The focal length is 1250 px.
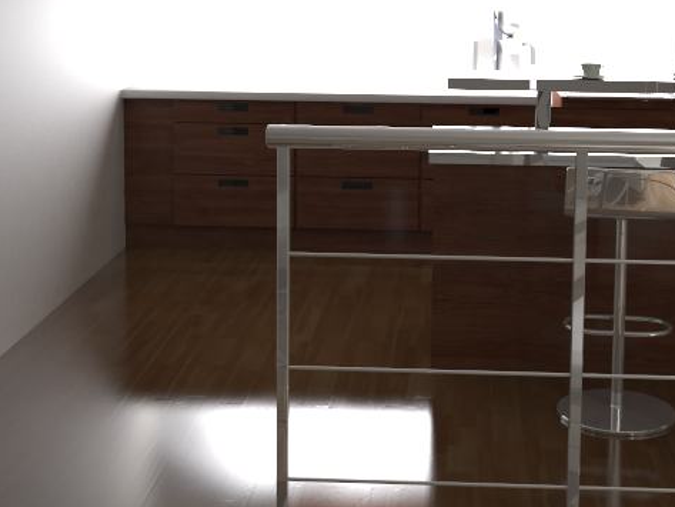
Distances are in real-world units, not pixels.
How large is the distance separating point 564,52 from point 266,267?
199 cm

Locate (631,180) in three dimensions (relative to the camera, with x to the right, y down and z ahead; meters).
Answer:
(0.89, -0.22, 3.74)

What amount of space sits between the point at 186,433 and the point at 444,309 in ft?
3.47

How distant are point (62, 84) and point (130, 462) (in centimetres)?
203

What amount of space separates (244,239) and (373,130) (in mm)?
3256

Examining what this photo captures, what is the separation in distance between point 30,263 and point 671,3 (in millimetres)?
3547

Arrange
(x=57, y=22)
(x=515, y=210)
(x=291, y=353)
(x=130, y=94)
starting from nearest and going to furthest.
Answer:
(x=515, y=210)
(x=291, y=353)
(x=57, y=22)
(x=130, y=94)

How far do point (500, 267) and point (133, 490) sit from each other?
1551mm

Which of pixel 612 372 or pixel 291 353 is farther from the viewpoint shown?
pixel 291 353

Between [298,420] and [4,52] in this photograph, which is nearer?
[298,420]

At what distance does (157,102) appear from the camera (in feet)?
20.4

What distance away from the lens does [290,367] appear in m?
3.32

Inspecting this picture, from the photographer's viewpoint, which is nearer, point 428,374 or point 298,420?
point 298,420

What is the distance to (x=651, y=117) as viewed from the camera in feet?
19.6

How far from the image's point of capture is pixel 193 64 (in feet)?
22.2

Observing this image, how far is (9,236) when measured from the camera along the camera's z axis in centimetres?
476

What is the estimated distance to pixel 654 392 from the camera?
434cm

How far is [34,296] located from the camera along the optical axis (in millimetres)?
5087

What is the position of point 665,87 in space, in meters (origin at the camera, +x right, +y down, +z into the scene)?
(1.10, -0.55, 4.10)

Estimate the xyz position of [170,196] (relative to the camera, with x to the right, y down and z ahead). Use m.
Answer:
(-0.83, -0.29, 6.31)

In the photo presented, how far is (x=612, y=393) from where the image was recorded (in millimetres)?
4121

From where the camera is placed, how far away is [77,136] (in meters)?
5.51

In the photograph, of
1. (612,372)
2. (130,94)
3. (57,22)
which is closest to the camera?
(612,372)
